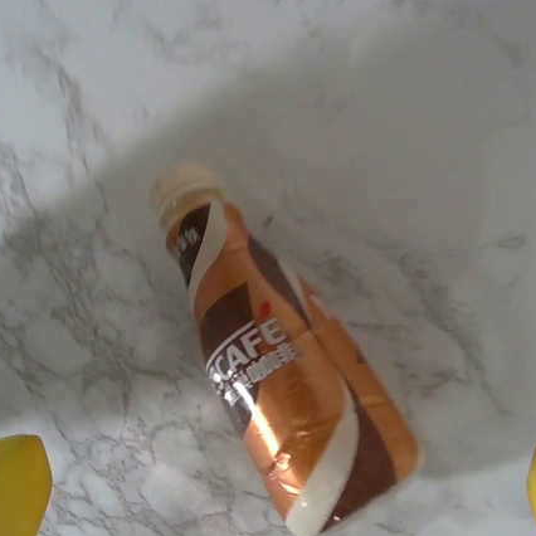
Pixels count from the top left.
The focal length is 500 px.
> Estimate the copper-orange bottle seen at 281,402's real width, not how big it looks in the image. No need to be exact.
I'd put it at 2 inches.
